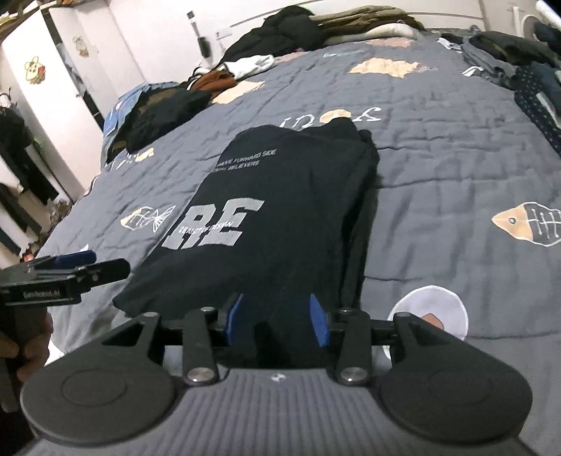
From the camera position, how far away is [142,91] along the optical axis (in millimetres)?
1025

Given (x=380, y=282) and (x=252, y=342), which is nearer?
(x=252, y=342)

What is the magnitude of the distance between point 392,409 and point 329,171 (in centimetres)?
24.5

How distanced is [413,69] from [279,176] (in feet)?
1.959

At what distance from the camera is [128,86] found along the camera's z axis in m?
1.829

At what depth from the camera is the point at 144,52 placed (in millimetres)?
1742

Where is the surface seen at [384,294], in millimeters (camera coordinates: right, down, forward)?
(84, 46, 189)

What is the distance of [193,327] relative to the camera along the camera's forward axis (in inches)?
3.13

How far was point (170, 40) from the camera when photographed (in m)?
1.623

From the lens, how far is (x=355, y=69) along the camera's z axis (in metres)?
0.635

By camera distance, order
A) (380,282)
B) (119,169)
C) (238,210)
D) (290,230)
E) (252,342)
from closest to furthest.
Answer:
1. (252,342)
2. (380,282)
3. (290,230)
4. (238,210)
5. (119,169)

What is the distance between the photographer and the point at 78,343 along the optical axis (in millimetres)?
250

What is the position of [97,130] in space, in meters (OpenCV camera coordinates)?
(-1.374, -0.800, 1.515)

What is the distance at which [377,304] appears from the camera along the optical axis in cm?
18.6

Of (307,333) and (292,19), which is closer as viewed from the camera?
(307,333)

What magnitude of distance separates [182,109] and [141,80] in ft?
6.251

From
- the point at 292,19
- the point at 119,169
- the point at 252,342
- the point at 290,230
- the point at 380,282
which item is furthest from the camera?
the point at 292,19

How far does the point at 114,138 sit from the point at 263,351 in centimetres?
127.6

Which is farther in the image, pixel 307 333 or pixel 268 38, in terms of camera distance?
pixel 268 38

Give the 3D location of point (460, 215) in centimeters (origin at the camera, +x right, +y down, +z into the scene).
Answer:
(17.7, -2.0, 20.7)

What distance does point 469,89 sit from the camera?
1.222ft

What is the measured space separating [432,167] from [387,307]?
0.620 ft

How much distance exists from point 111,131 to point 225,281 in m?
1.222
